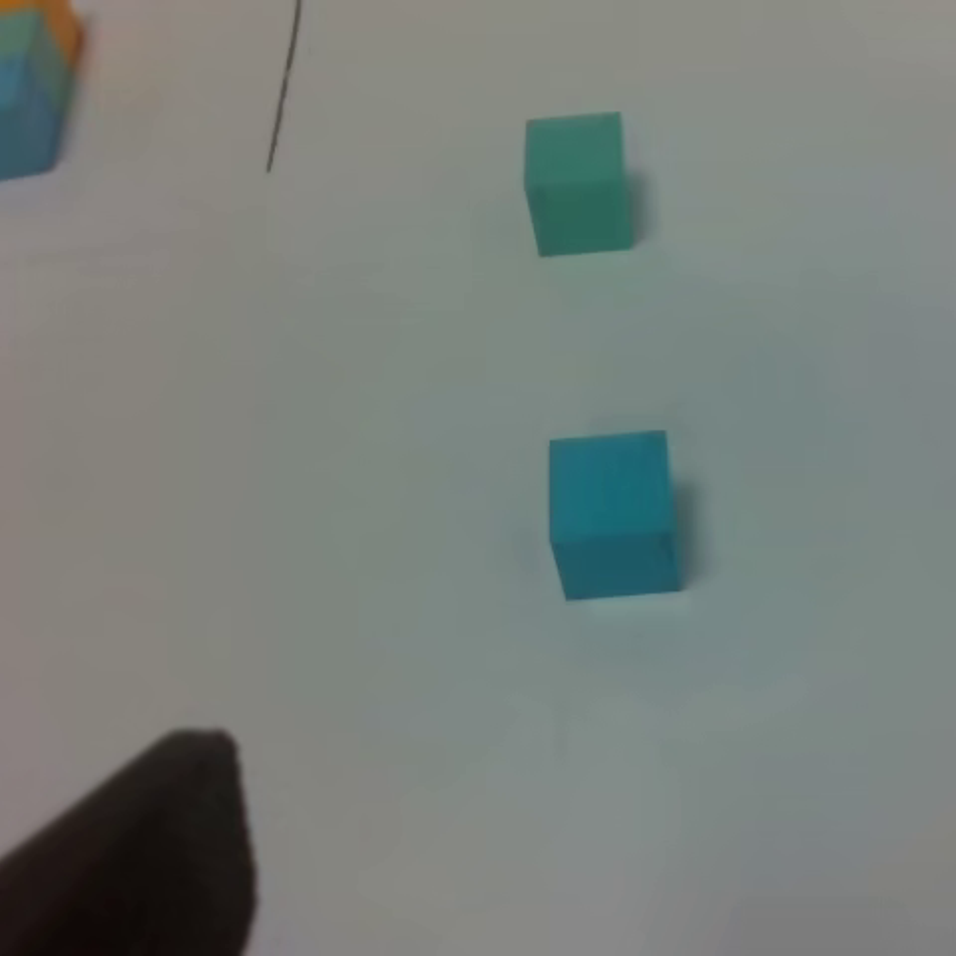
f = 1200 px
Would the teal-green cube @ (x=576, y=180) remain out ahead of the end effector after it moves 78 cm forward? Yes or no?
No.

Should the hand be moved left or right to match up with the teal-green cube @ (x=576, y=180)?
Left, no doubt.

